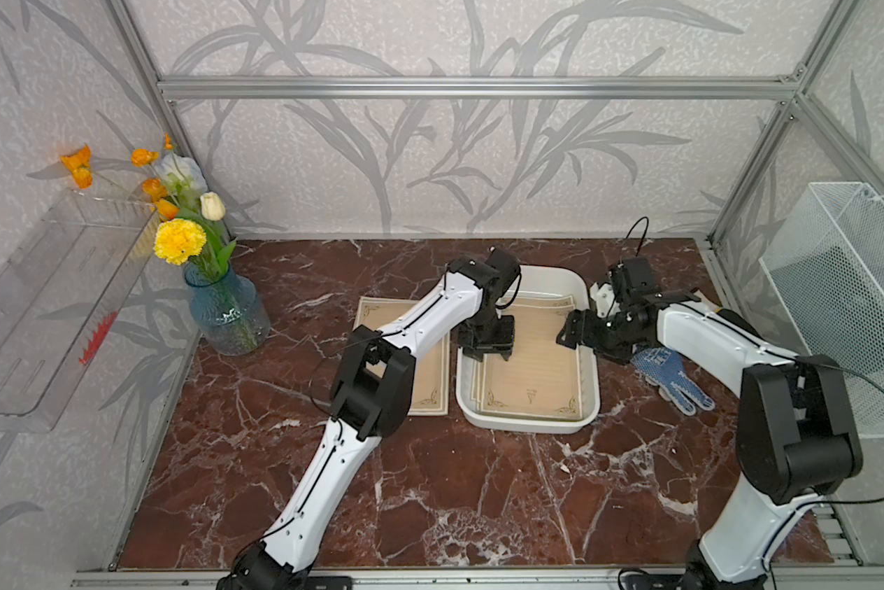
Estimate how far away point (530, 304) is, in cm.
109.3
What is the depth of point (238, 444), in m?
0.915
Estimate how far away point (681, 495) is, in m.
0.859
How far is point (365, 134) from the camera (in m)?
1.066
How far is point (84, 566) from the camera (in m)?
0.801
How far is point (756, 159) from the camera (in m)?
1.077
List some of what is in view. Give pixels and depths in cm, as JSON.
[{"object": "red pen", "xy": [103, 328], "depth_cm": 68.3}, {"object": "black yellow work glove", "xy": [728, 314], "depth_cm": 106.8}, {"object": "yellow orange artificial flowers", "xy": [190, 232], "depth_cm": 79.0}, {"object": "blue glass vase", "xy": [229, 315], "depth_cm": 94.6}, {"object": "white wire mesh basket", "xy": [844, 301], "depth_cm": 86.6}, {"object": "blue white dotted glove", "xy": [659, 367], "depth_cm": 99.0}]
